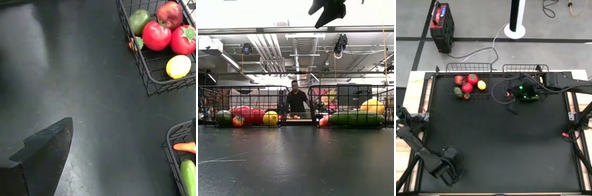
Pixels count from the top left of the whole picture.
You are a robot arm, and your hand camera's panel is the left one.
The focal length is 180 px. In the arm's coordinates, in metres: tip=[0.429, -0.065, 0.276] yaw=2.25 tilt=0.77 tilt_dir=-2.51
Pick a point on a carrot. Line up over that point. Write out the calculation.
Carrot: at (185, 147)
Spot straight below the gripper: (119, 159)
Offset right in the image: about 0.134 m
Offset up in the image: about 0.021 m
Image right, in the arm's axes = (cos(yaw), sin(yaw)) = (cos(2.25), sin(2.25)) = (-0.628, 0.778)
Image up, in the arm's axes = (-sin(yaw), cos(yaw)) = (-0.778, -0.628)
Move = offset right * image right + offset up * image up = 0.134 * (-0.628, 0.778) + 0.021 * (-0.778, -0.628) = (-0.100, 0.091) m
Goal = tip + move = (0.429, -0.065) + (-0.100, 0.091) = (0.329, 0.026) m
Distance to move = sqrt((-0.100)^2 + 0.091^2) = 0.135 m
Lined up before the move (within 0.02 m)? 0.135 >= 0.02, so no
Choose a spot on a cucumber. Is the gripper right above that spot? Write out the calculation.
Cucumber: at (192, 177)
Spot straight below the gripper: (119, 159)
Offset right in the image: about 0.133 m
Offset up in the image: about -0.034 m
Image right, in the arm's axes = (cos(yaw), sin(yaw)) = (cos(2.25), sin(2.25)) = (-0.628, 0.778)
Image up, in the arm's axes = (-sin(yaw), cos(yaw)) = (-0.778, -0.628)
Move = offset right * image right + offset up * image up = 0.133 * (-0.628, 0.778) + (-0.034) * (-0.778, -0.628) = (-0.057, 0.125) m
Goal = tip + move = (0.429, -0.065) + (-0.057, 0.125) = (0.372, 0.060) m
Distance to move = sqrt((-0.057)^2 + 0.125^2) = 0.137 m
Lined up (within 0.02 m)? 0.137 >= 0.02, so no
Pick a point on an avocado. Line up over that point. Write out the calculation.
Avocado: at (138, 20)
Spot straight below the gripper: (119, 159)
Offset right in the image: about 0.044 m
Offset up in the image: about 0.318 m
Image right, in the arm's axes = (cos(yaw), sin(yaw)) = (cos(2.25), sin(2.25)) = (-0.628, 0.778)
Image up, in the arm's axes = (-sin(yaw), cos(yaw)) = (-0.778, -0.628)
Move = offset right * image right + offset up * image up = 0.044 * (-0.628, 0.778) + 0.318 * (-0.778, -0.628) = (-0.275, -0.165) m
Goal = tip + move = (0.429, -0.065) + (-0.275, -0.165) = (0.154, -0.230) m
Distance to move = sqrt((-0.275)^2 + (-0.165)^2) = 0.321 m
Lined up before the move (within 0.02 m)? 0.321 >= 0.02, so no
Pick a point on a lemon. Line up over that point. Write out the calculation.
Lemon: at (178, 66)
Spot straight below the gripper: (119, 159)
Offset right in the image: about 0.130 m
Offset up in the image: about 0.192 m
Image right, in the arm's axes = (cos(yaw), sin(yaw)) = (cos(2.25), sin(2.25)) = (-0.628, 0.778)
Image up, in the arm's axes = (-sin(yaw), cos(yaw)) = (-0.778, -0.628)
Move = offset right * image right + offset up * image up = 0.130 * (-0.628, 0.778) + 0.192 * (-0.778, -0.628) = (-0.231, -0.019) m
Goal = tip + move = (0.429, -0.065) + (-0.231, -0.019) = (0.198, -0.084) m
Distance to move = sqrt((-0.231)^2 + (-0.019)^2) = 0.232 m
Lined up before the move (within 0.02 m)? 0.232 >= 0.02, so no
